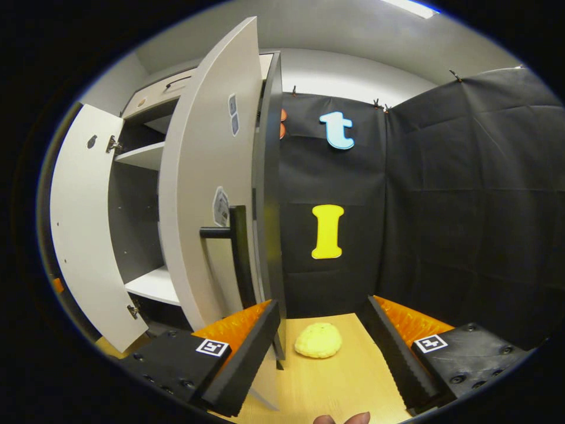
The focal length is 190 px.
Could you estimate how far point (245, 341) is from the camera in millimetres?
81

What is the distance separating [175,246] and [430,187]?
952 mm

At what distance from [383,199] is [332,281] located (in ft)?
2.06

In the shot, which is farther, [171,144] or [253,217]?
[253,217]

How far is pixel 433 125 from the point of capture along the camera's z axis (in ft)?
2.01

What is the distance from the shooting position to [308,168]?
0.98 meters

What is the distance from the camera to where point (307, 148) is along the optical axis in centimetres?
98.4

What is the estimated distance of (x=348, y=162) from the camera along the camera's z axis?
98.4 cm

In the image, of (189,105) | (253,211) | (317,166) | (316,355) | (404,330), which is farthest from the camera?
(317,166)

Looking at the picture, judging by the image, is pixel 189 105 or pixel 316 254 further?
pixel 316 254

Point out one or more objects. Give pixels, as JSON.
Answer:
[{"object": "wooden table", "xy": [323, 388]}]

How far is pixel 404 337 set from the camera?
63mm

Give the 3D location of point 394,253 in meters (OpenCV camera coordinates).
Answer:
(0.610, 0.264, 0.888)

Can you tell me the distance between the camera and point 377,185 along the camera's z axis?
0.98 m

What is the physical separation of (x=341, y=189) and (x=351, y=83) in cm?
99.0

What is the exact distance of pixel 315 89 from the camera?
1.02m

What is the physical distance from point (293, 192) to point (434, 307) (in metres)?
1.00

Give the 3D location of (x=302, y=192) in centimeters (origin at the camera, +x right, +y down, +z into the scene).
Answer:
(10.2, -11.8, 98.6)
